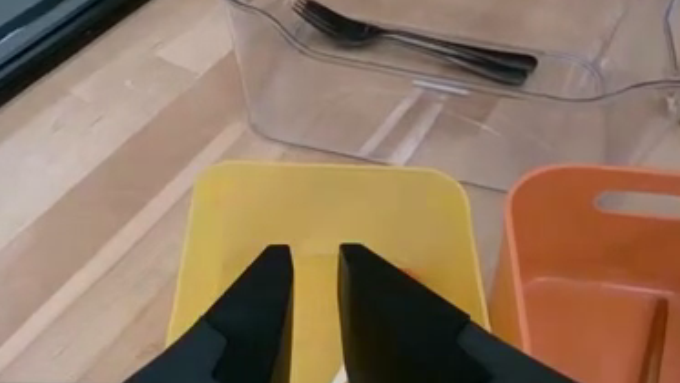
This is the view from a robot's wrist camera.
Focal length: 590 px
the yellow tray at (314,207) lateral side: right
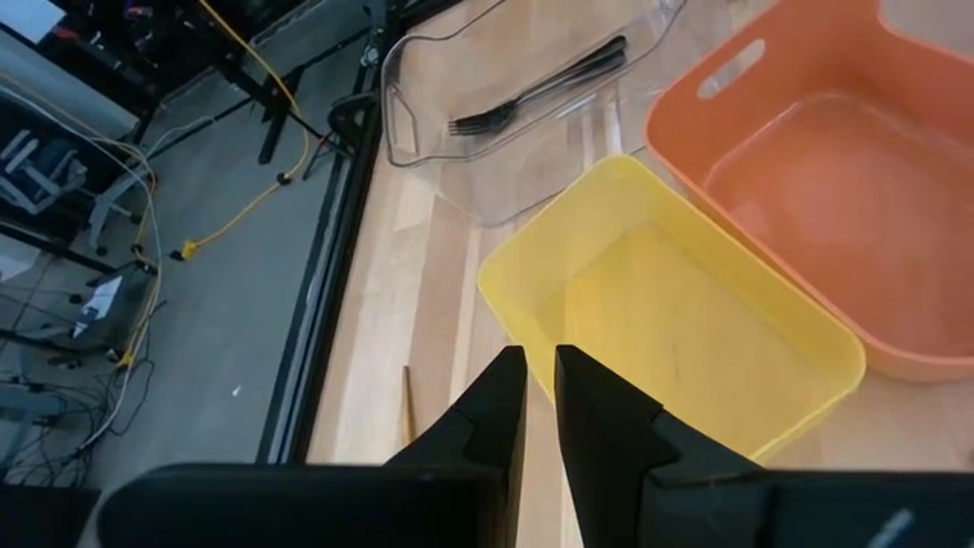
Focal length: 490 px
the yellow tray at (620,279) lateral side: right
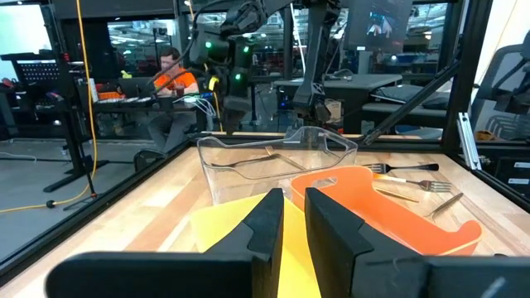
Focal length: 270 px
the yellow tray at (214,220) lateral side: left
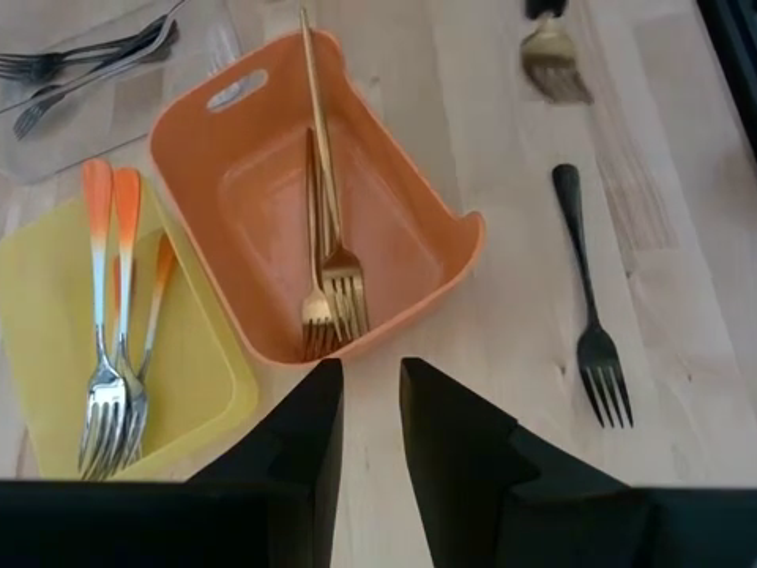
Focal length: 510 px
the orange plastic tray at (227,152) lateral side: left
